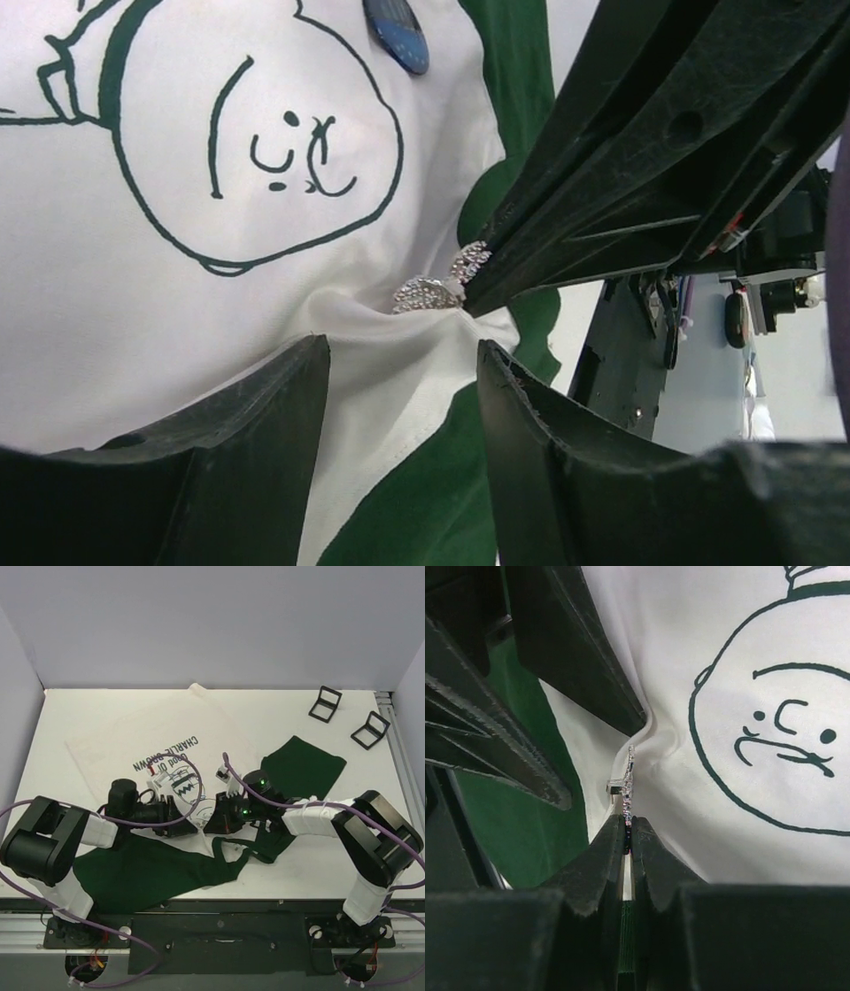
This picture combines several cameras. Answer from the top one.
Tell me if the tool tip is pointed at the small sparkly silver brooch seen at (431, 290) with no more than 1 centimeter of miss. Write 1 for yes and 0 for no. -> 0
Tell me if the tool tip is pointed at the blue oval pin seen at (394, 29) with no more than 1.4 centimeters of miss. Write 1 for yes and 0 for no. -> 0
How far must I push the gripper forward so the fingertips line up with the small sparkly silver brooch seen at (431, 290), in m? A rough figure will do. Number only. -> 0.04
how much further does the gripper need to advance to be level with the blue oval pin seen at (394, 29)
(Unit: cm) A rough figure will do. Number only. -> 13
